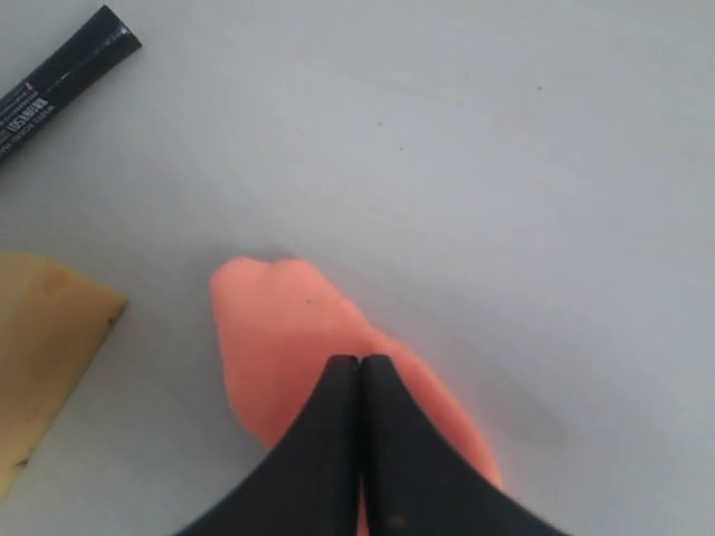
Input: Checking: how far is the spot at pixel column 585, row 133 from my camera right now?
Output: 15.2 cm.
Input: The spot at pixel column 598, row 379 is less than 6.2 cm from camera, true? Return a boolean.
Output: False
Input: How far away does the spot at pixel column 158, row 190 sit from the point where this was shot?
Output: 18.3 cm.
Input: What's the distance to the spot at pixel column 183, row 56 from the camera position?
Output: 20.3 cm.
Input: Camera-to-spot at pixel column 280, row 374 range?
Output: 13.9 cm.
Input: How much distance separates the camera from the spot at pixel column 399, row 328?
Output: 14.5 cm.
